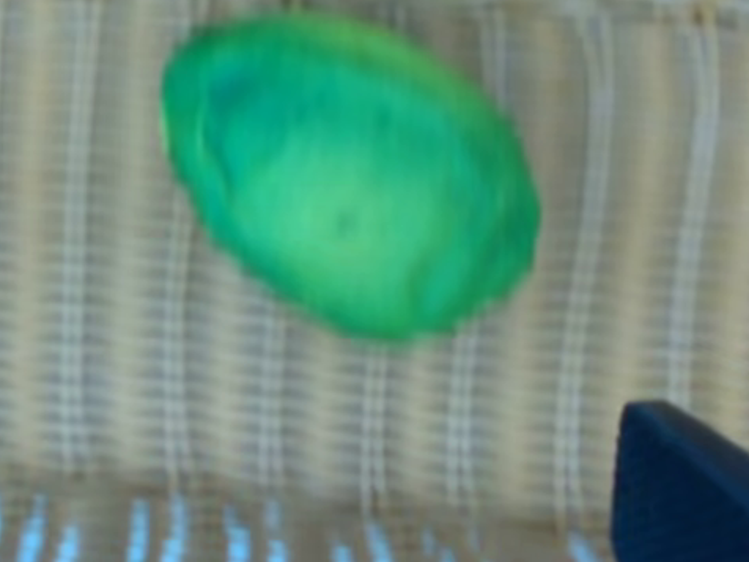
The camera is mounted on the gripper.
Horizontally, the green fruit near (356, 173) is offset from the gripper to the right.
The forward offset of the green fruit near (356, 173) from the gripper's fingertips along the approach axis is 2.6 in.
